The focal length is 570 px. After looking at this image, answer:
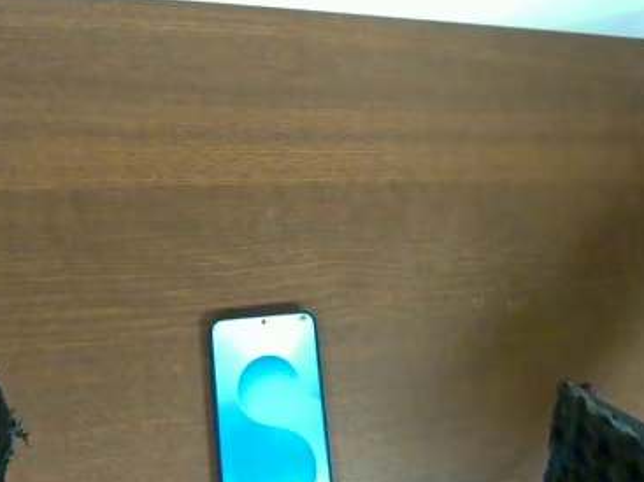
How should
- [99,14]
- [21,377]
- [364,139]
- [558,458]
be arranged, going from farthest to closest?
[364,139] → [99,14] → [21,377] → [558,458]

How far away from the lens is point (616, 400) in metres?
0.50

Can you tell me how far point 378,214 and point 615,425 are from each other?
1.226 ft

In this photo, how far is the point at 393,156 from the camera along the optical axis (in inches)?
18.45

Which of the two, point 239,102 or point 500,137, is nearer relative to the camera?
point 239,102

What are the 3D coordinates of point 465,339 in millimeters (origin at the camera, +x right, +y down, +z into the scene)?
(112, 77, 459)

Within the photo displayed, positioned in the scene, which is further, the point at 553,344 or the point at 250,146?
the point at 553,344

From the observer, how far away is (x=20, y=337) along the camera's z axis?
35.2 cm

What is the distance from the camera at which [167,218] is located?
397 millimetres

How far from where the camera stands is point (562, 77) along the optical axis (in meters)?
0.55

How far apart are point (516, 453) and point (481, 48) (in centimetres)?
34.8

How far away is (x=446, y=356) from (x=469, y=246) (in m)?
0.09

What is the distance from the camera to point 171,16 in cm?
42.6

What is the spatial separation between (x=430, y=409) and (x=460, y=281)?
4.05 inches

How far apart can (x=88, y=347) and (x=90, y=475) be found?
0.08m

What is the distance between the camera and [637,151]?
56.3 centimetres

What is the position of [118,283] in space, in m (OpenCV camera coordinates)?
(-0.137, 0.028, 0.378)

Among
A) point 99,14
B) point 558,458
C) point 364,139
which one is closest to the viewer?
point 558,458

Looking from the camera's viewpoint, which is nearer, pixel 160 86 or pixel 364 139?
pixel 160 86

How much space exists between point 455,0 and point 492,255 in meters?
0.22

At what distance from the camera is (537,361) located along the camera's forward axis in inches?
18.82

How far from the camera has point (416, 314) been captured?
0.45m

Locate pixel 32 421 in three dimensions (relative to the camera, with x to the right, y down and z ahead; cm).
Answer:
(-17.9, 11.2, 34.6)
